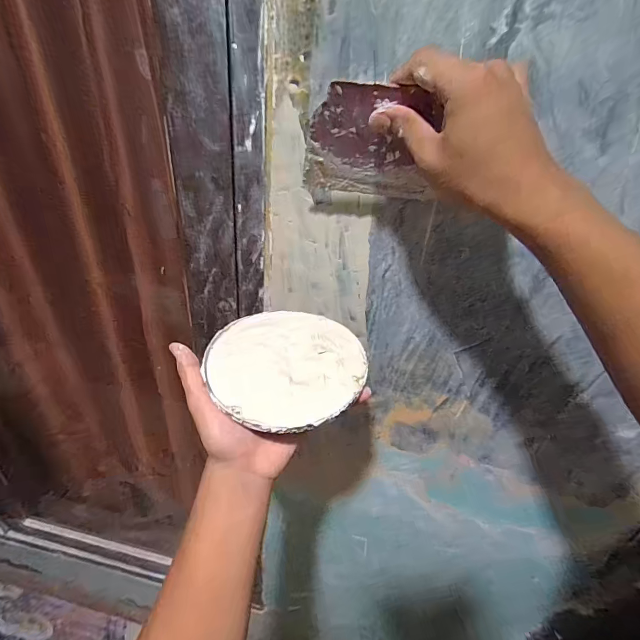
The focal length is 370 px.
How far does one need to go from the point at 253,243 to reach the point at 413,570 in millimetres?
719

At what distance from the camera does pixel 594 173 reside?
32.5 centimetres

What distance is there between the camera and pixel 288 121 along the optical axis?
0.354 m

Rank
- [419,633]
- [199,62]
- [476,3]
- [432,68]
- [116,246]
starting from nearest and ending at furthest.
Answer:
[432,68]
[476,3]
[199,62]
[116,246]
[419,633]

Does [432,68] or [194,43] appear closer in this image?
[432,68]

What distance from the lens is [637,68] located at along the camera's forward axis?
283 mm

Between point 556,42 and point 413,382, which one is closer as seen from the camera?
point 556,42

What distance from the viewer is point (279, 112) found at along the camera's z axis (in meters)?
0.352

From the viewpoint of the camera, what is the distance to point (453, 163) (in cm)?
24.0

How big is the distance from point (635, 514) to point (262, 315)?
600 millimetres

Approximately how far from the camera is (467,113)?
223mm

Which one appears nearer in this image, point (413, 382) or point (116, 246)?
point (413, 382)

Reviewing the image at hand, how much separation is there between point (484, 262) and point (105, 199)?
0.689 metres

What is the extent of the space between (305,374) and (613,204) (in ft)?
1.042

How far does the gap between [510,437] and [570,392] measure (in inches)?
4.03

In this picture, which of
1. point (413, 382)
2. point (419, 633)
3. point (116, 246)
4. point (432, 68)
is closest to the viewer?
point (432, 68)

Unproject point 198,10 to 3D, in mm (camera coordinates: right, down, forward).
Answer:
(-107, -274, 329)

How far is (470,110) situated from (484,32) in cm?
12.9

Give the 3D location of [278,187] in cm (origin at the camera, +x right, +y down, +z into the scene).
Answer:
(-4.3, -14.0, 39.2)

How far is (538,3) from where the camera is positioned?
0.277m

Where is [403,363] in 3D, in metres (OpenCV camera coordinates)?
(0.108, 0.056, 0.479)

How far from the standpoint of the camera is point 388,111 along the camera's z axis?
0.881 ft

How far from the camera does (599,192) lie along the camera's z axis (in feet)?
1.089
